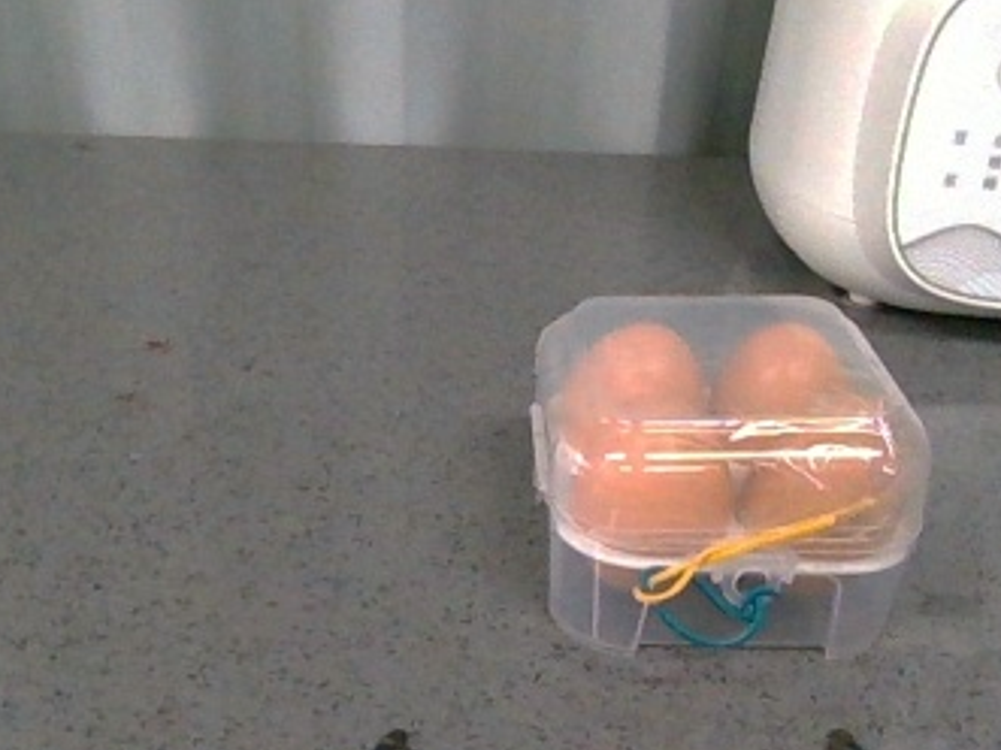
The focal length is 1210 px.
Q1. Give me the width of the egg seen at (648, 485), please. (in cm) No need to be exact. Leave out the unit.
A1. 4

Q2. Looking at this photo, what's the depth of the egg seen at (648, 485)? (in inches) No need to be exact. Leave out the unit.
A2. 12

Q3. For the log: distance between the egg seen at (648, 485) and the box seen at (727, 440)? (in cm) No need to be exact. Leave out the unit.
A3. 2

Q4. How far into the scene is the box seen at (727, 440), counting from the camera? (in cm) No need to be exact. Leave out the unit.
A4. 30

